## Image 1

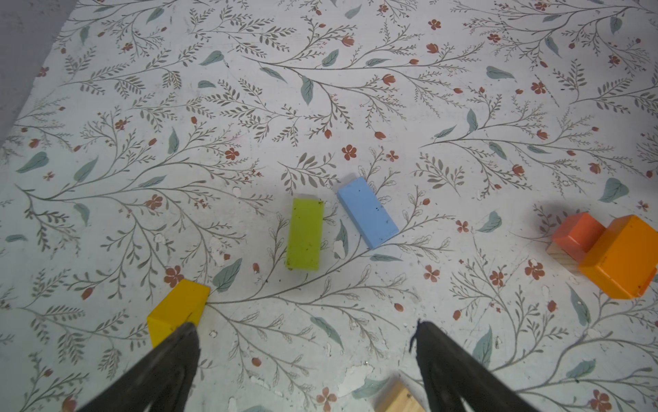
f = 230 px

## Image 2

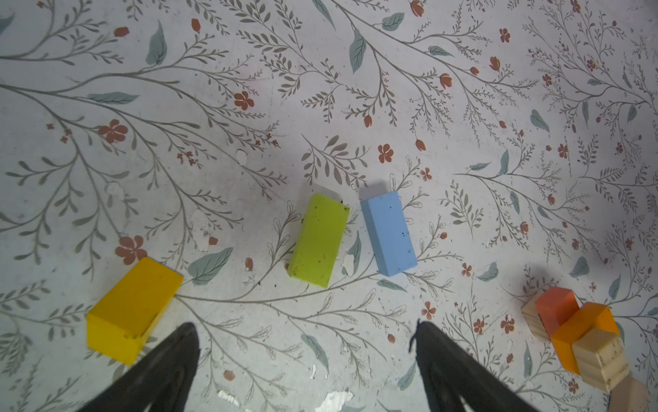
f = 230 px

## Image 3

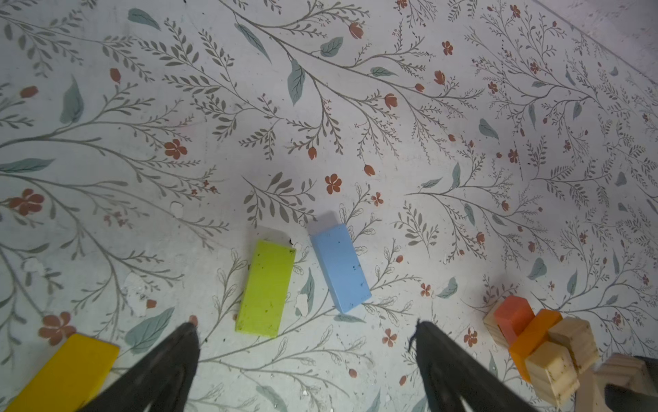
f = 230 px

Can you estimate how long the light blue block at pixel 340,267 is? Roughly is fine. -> It measures roughly 6 centimetres.
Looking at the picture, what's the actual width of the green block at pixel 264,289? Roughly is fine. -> 3 centimetres wide.
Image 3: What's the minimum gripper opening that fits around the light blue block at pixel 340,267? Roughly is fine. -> Somewhere near 3 centimetres.
